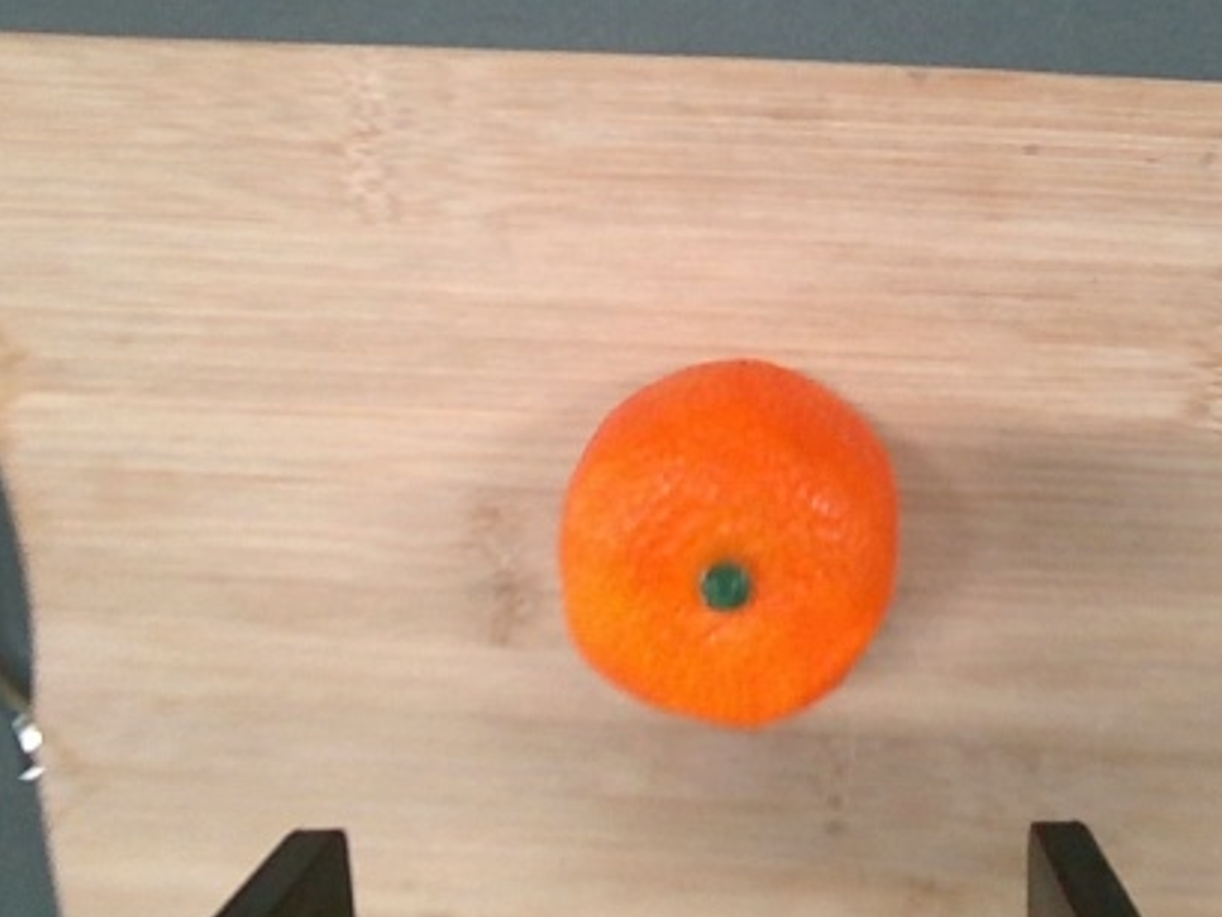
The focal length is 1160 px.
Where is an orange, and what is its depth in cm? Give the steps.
Pixel: (727, 542)
Endpoints: (729, 359), (729, 724)
Size in the image = 724 − 359 = 365 px
Physical size ≈ 6.9 cm
Depth = focal length × physical size / size in the image = 1160 × 6.9 / 365 = 21.9 cm
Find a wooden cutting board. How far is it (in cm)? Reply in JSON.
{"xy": [1148, 333], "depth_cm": 24.0}
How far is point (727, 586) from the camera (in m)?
0.20
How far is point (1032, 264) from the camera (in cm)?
23.7
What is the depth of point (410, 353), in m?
0.25
